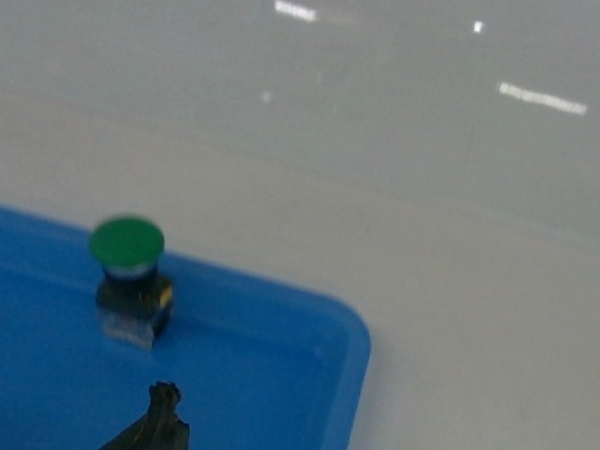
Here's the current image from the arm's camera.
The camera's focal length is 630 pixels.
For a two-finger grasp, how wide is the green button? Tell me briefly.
About 37 millimeters, judging by the image.
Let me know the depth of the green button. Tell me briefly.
Maybe 329 millimeters.
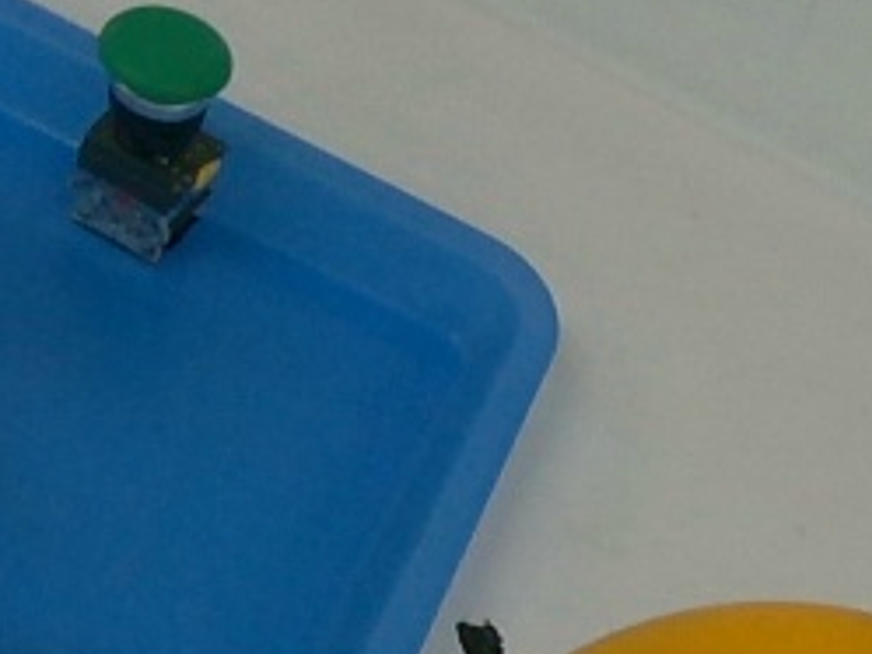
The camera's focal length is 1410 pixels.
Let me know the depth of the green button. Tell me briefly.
Maybe 400 millimeters.
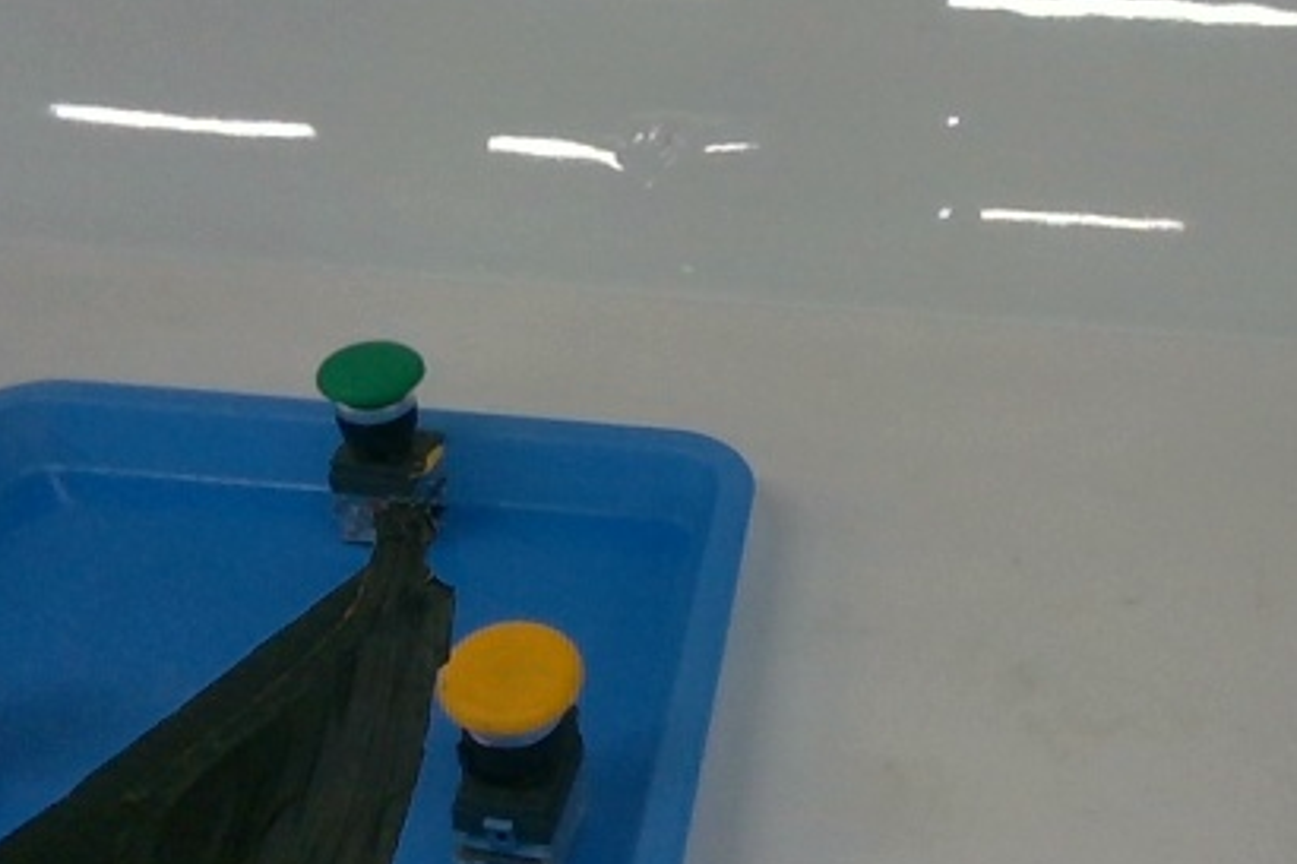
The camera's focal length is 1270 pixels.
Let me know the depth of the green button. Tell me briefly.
Maybe 461 millimeters.
